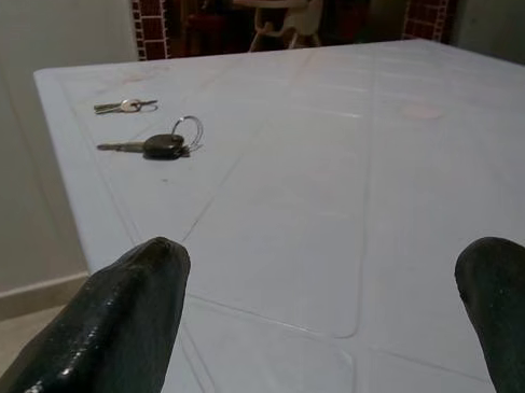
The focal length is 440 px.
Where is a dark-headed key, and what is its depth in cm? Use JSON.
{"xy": [162, 146], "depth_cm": 36.7}
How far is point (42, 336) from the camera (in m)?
0.062
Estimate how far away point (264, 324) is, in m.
0.212
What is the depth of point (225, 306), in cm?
22.2
